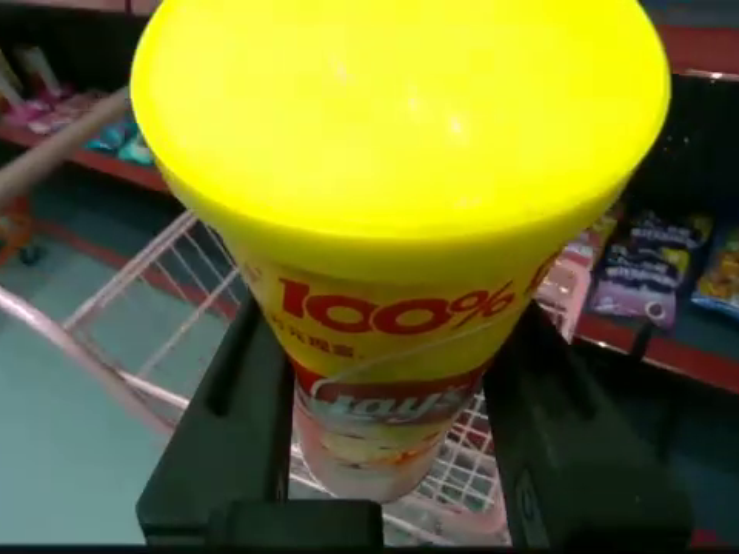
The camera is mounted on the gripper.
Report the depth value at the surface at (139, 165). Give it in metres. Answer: The surface at (139, 165) sits about 1.154 metres away.
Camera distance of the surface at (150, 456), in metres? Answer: Roughly 1.281 metres.
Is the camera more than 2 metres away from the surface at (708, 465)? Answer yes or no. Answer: No
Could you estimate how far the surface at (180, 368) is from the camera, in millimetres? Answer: Depth: 1289 millimetres.
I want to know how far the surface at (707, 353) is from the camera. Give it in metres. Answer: Around 0.699 metres.
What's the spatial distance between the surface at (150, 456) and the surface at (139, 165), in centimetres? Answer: Best guess: 74.6 centimetres.
